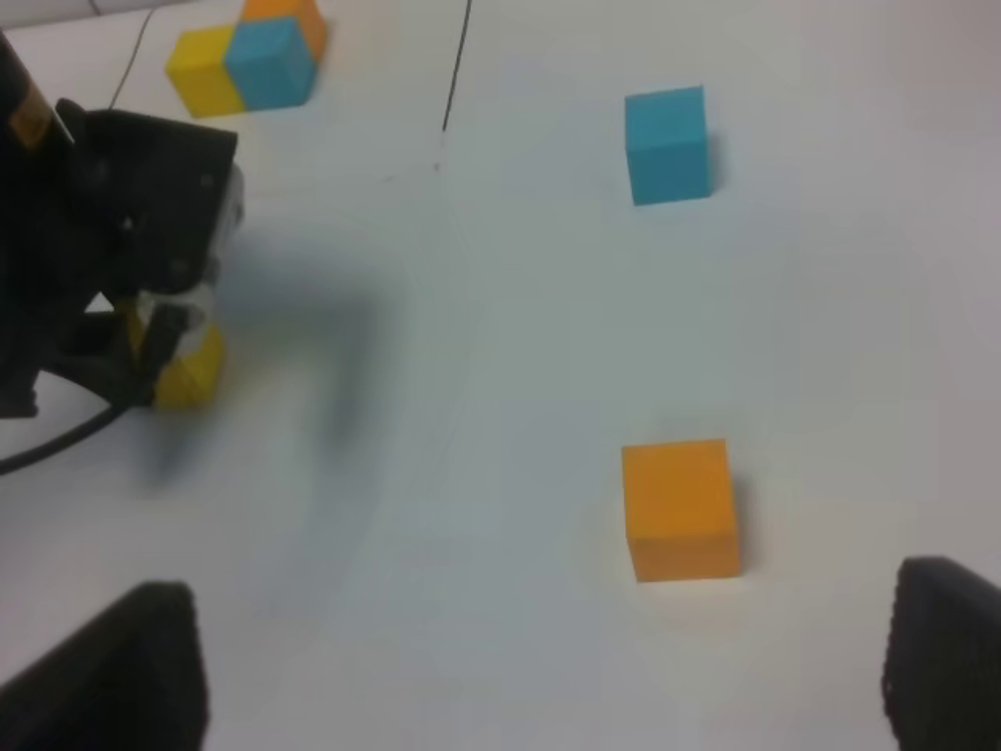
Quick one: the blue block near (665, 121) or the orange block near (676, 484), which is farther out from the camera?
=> The blue block
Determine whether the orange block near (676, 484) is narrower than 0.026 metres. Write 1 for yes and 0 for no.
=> 0
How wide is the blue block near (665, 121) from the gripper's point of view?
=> 0.038 metres
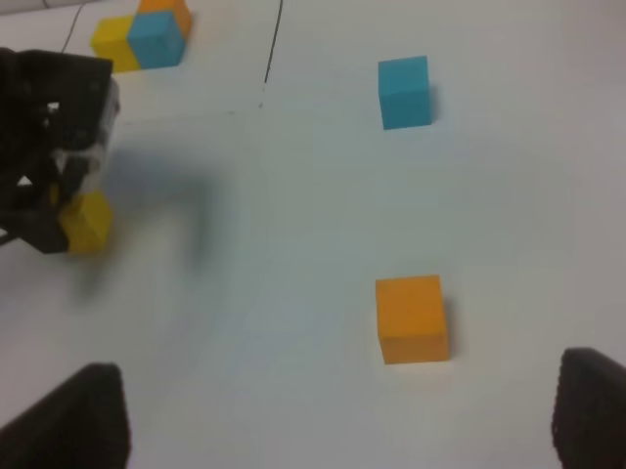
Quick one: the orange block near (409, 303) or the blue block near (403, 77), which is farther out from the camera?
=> The blue block
